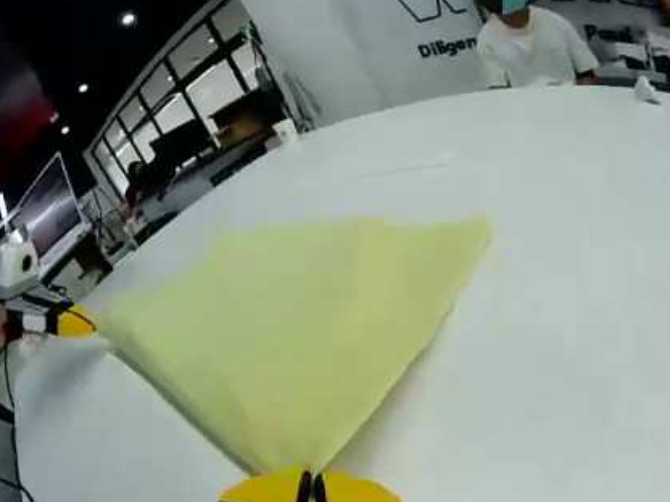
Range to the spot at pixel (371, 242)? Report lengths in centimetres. Approx. 26.7cm
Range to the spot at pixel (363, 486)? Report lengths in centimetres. Approx. 8.3cm
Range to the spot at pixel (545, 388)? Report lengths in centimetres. Approx. 11.7cm
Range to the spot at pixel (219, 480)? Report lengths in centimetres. Approx. 13.2cm
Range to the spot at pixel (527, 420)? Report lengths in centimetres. Approx. 10.9cm
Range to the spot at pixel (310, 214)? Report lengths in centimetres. Approx. 39.9cm
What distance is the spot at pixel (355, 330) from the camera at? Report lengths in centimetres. Approx. 18.7cm
